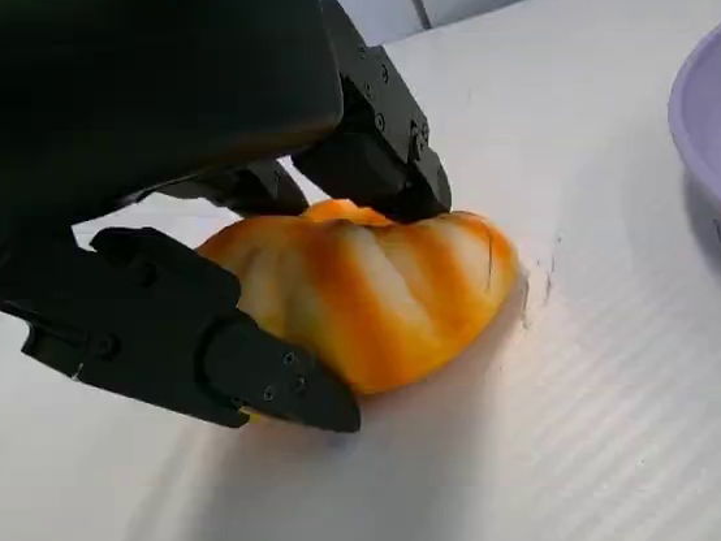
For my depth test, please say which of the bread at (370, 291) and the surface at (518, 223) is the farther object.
The surface at (518, 223), it's more distant.
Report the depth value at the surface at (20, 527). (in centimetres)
It's roughly 18.3 centimetres from the lens.
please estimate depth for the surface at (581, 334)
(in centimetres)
Its depth is about 14.2 centimetres.
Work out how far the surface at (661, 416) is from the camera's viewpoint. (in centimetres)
Approximately 11.6 centimetres.
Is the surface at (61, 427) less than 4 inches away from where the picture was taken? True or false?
False
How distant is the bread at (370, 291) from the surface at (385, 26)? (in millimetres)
Estimated: 342 millimetres.
